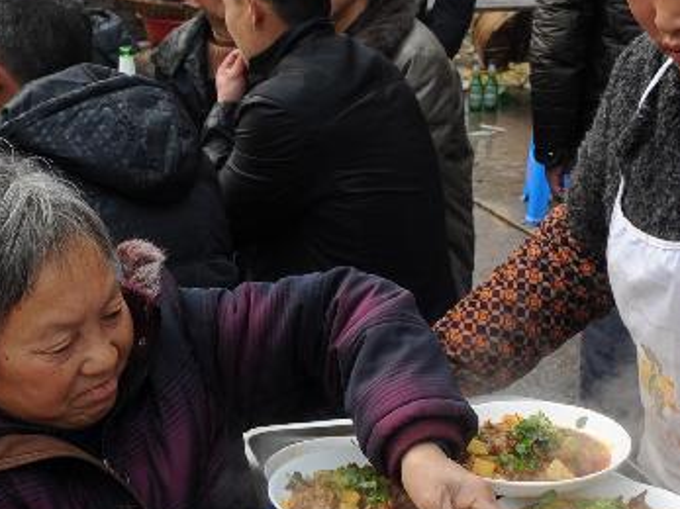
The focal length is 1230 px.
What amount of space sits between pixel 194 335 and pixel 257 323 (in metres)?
0.11

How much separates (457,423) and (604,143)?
0.54 meters

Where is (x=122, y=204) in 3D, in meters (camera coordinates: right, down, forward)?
(-0.53, -0.12, 2.99)

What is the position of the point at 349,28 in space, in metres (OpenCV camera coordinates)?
(0.03, -0.79, 4.28)

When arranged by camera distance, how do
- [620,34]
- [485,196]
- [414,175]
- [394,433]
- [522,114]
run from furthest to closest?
1. [522,114]
2. [485,196]
3. [620,34]
4. [414,175]
5. [394,433]

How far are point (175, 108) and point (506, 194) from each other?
490 cm

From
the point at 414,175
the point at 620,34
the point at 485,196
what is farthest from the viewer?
the point at 485,196

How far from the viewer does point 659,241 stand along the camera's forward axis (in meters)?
1.83

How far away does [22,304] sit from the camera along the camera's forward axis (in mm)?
1684

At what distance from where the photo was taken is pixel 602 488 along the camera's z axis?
1.99 m

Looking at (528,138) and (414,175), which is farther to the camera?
(528,138)

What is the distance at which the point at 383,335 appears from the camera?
197 centimetres

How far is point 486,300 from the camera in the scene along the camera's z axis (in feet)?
7.05

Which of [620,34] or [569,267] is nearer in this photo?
[569,267]

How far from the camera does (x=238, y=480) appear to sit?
203 cm

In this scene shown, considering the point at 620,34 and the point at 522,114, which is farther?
the point at 522,114

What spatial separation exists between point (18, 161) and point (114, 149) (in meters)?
1.04

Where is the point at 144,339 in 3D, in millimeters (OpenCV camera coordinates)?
(-305, 133, 1901)

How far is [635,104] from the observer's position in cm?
196

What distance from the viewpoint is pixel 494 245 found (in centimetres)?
694

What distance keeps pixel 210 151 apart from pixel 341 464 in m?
1.77

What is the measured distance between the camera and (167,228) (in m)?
3.03

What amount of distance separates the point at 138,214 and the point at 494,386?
119 centimetres
